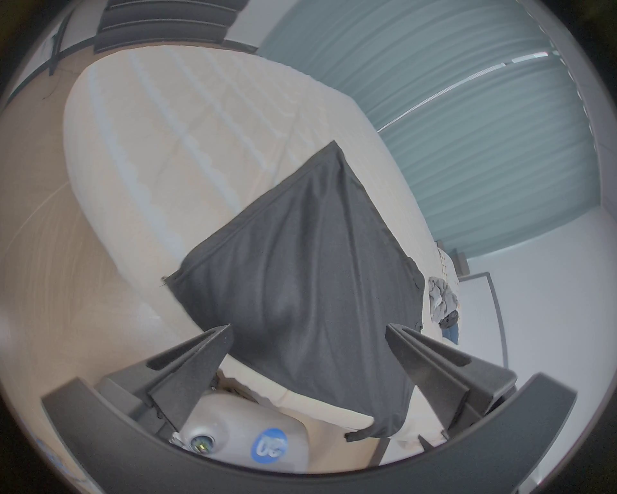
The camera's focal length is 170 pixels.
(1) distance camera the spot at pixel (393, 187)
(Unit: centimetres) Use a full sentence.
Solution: The range from the camera to the spot at pixel (393, 187) is 69.8 cm.
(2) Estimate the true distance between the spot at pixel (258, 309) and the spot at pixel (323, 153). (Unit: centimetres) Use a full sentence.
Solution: The spot at pixel (258, 309) and the spot at pixel (323, 153) sit about 29.8 cm from each other.
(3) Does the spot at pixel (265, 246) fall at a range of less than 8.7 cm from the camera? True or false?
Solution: False.
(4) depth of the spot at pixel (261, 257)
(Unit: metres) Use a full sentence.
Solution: The range from the camera to the spot at pixel (261, 257) is 0.167 m.
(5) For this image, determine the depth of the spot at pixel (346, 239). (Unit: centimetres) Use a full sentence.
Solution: In camera coordinates, the spot at pixel (346, 239) has a depth of 28.2 cm.
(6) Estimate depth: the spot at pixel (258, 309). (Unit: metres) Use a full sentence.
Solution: The camera sees the spot at pixel (258, 309) at a depth of 0.151 m.
